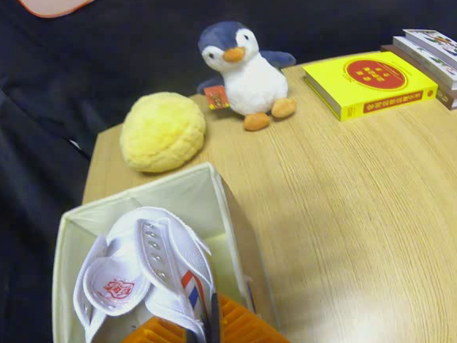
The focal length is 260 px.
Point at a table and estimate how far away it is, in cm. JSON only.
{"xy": [399, 212], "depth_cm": 28.6}
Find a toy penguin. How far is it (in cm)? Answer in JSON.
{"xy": [248, 76], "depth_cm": 39.7}
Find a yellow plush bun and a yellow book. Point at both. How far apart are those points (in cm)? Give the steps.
Yellow plush bun: at (162, 131), depth ≈ 40.5 cm
Yellow book: at (369, 83), depth ≈ 38.2 cm
Difference across the image ≈ 40.5 cm
Depth difference = 40.5 − 38.2 = 2.3 cm
Distance = √(difference across the image² + depth difference²) = √(40.5² + 2.3²) = 40.6 cm
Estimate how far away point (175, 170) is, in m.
0.483
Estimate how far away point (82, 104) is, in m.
0.770
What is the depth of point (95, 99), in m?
0.757
